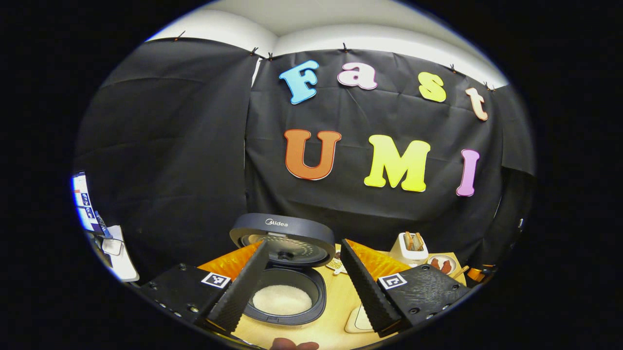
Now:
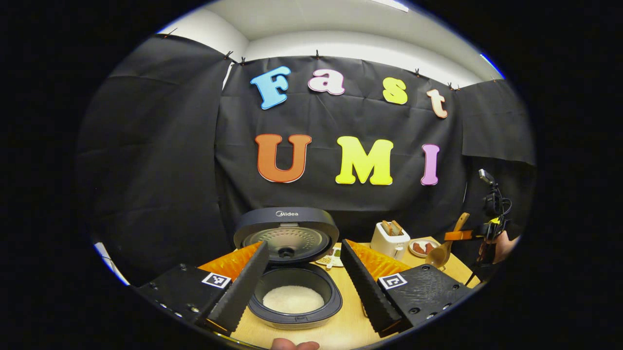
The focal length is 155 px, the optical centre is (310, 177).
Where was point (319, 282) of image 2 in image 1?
[312, 288]
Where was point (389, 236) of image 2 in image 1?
[407, 250]
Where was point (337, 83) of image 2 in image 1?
[369, 77]
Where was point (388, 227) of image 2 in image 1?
[409, 240]
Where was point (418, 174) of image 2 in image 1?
[454, 182]
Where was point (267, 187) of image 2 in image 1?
[294, 183]
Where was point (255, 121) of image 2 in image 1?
[285, 116]
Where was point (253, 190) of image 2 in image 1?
[280, 185]
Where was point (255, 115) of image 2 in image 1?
[284, 110]
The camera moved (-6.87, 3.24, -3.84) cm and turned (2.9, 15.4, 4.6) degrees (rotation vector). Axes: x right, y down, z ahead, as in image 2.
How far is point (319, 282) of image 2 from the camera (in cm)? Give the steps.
Same point in image 1: (312, 288)
Lens distortion: too large to triangulate
Depth by eye ≈ 32.1 cm
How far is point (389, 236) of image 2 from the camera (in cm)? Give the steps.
Same point in image 1: (407, 250)
Lens distortion: too large to triangulate
Depth by eye ≈ 53.8 cm
